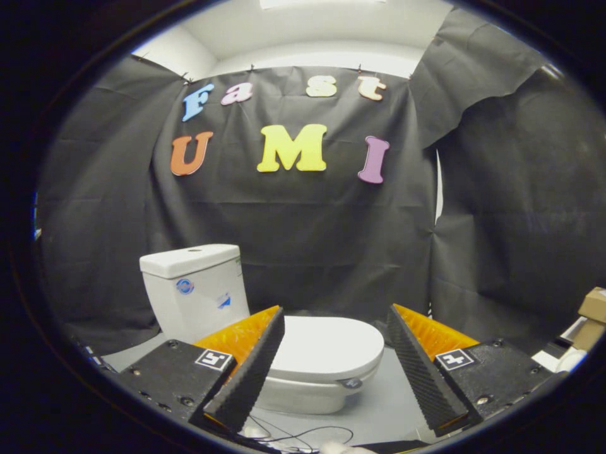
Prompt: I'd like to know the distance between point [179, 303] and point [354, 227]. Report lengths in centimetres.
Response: 98.8 centimeters

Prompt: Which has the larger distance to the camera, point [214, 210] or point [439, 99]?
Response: point [214, 210]

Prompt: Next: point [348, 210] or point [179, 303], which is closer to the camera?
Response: point [179, 303]

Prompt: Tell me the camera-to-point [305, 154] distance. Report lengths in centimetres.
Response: 108.4 centimeters

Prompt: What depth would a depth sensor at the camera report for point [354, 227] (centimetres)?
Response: 114.1 centimeters

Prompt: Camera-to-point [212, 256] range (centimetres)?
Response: 55.1 centimeters

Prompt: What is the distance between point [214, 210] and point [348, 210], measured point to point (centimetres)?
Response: 80.1 centimeters

